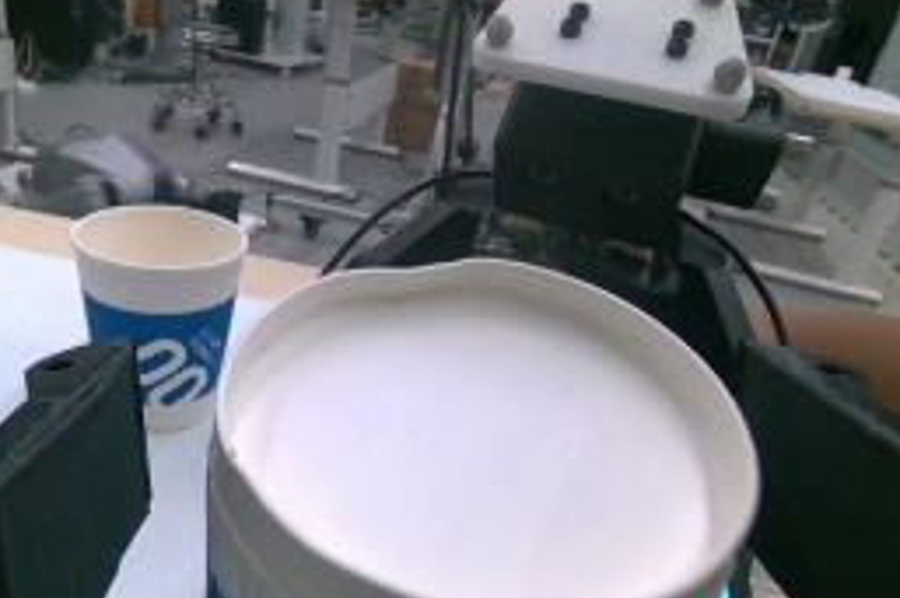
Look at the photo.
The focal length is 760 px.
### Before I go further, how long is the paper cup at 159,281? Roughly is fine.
11 centimetres

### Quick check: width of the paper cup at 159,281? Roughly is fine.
6 centimetres

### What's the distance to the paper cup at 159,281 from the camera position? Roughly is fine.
32 centimetres

